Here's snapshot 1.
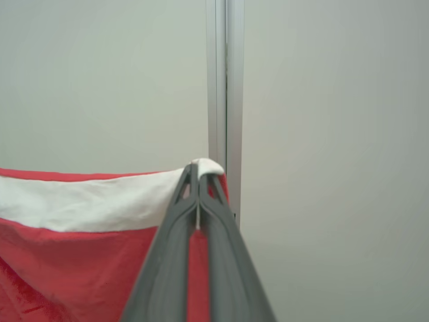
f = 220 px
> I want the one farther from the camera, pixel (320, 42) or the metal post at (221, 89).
The metal post at (221, 89)
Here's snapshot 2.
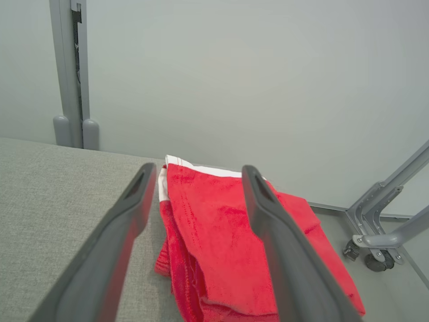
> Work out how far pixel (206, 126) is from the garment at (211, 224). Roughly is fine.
~430 mm
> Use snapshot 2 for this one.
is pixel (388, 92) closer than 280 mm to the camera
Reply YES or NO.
NO
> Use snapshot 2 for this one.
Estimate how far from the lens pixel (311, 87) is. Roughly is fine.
~558 mm
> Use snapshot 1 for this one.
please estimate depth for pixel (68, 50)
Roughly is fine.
~515 mm
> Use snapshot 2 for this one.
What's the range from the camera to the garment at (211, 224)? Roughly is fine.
~197 mm
